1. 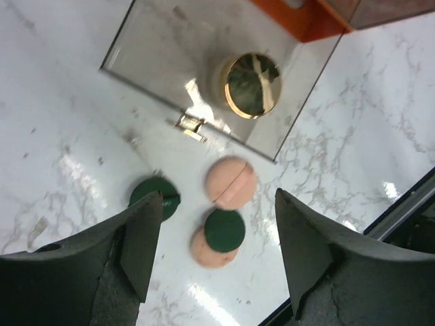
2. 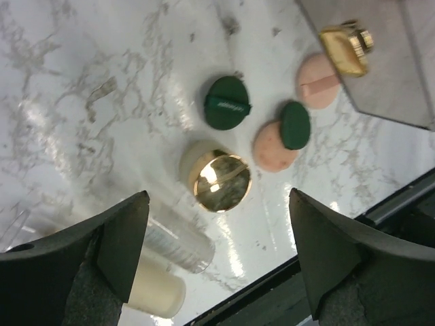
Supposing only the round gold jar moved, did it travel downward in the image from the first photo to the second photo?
Yes

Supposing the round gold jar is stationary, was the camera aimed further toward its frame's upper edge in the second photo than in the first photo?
Yes

